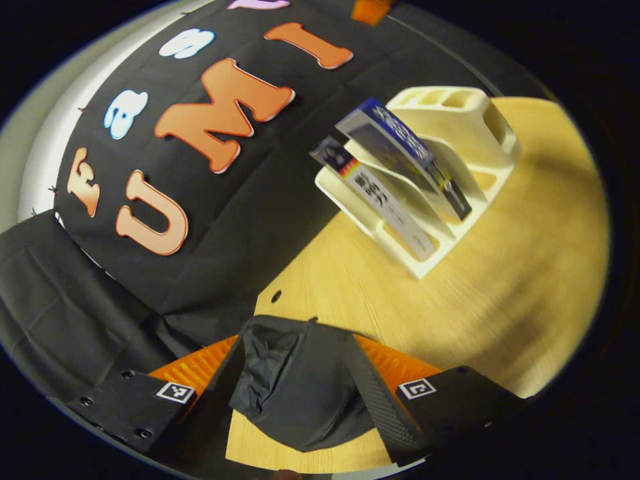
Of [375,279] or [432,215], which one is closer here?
[432,215]

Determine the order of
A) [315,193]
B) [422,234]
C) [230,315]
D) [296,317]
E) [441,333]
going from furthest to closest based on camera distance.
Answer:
[230,315], [315,193], [296,317], [422,234], [441,333]

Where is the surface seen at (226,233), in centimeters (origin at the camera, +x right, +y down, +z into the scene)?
(-33.2, -2.7, 70.7)

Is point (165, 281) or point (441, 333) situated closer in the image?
point (441, 333)

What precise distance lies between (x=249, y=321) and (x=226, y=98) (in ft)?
2.497

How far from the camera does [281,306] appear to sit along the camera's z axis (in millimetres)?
645

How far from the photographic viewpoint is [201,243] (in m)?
0.708

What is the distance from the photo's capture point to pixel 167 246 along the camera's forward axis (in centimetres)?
68.5

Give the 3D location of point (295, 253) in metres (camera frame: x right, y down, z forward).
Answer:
(-0.092, 0.059, 0.804)

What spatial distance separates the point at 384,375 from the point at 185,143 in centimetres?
75.6

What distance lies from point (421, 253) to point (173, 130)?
765 millimetres

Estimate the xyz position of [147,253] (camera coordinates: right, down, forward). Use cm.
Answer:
(-72.2, 5.9, 68.5)

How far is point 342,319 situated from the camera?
403mm

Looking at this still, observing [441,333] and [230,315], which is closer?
[441,333]

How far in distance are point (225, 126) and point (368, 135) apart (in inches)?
18.46

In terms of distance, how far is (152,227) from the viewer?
0.635 meters

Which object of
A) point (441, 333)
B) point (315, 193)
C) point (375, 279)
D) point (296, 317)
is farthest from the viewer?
point (315, 193)

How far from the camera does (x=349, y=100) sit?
53.1 cm

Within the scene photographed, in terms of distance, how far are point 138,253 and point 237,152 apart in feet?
2.178

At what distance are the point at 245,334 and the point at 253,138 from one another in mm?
639

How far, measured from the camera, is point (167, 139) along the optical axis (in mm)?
489

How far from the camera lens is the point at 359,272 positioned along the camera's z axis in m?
0.469

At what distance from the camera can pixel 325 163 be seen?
10.15 inches
